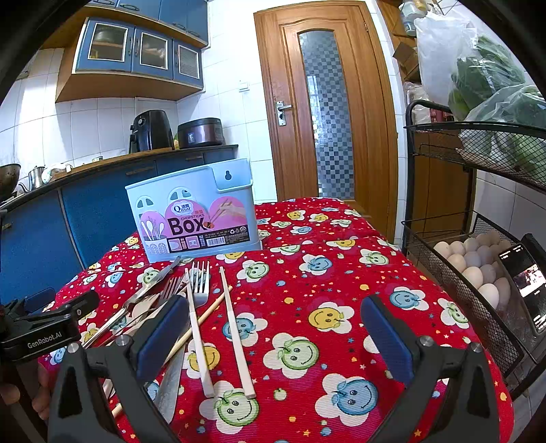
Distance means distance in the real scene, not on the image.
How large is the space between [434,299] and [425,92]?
3.900 feet

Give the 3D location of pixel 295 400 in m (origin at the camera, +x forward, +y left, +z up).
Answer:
(0.101, -0.013, -0.102)

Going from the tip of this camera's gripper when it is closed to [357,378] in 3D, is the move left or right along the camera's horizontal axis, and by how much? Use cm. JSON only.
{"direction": "right", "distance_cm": 5.3}

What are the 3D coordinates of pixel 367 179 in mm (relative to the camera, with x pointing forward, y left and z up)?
(1273, -630, 387)

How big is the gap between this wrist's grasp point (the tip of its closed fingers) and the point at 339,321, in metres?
0.067

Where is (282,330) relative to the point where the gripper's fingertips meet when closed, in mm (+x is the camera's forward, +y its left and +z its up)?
(29, -6, -39)

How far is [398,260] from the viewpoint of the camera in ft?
0.757

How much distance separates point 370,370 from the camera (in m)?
0.109

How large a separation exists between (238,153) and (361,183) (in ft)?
3.000

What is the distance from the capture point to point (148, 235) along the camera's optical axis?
0.275m

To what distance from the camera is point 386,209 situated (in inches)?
51.45

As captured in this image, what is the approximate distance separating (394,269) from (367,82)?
4.590 feet

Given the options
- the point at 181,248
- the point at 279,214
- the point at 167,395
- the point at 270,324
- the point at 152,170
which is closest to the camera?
the point at 167,395

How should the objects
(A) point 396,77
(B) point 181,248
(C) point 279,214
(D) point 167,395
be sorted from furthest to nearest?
1. (A) point 396,77
2. (C) point 279,214
3. (B) point 181,248
4. (D) point 167,395

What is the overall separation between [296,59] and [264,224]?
1345 millimetres

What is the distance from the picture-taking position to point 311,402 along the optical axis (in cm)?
9.8

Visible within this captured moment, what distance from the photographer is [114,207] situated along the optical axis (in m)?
0.601

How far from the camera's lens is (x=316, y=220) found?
1.337 ft

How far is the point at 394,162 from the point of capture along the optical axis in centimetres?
116.7

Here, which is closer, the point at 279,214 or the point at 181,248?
the point at 181,248

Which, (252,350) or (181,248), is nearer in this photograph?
(252,350)

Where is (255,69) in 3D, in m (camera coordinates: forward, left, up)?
(1.149, 0.132, 1.214)

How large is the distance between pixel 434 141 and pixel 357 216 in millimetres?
705

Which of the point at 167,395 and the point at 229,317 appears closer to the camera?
the point at 167,395

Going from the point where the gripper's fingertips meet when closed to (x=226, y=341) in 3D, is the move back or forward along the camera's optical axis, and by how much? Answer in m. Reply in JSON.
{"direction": "forward", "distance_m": 0.025}

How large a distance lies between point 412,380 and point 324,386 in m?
0.081

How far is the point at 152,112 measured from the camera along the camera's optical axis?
85.9 cm
